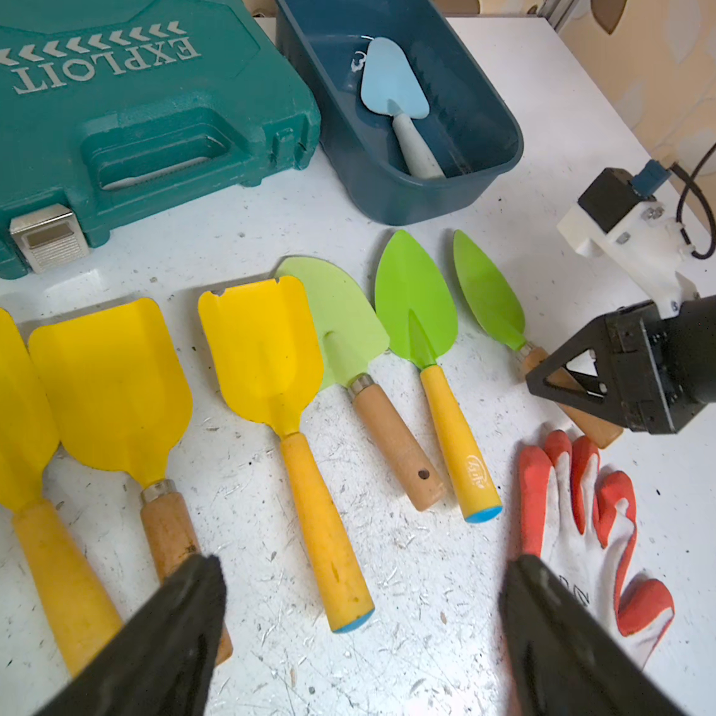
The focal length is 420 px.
Question: Lateral shift needed to align the end effector with the storage box at [402, 197] in inches?
Answer: 1.2 inches right

Question: distance from fingertips to the pale blue shovel at [393, 89] in inches?
Answer: 17.5 inches

Question: Is the gripper going to be short of the storage box at [402, 197] even after moving 6.5 inches in the direction it points? Return a boolean.
Answer: true

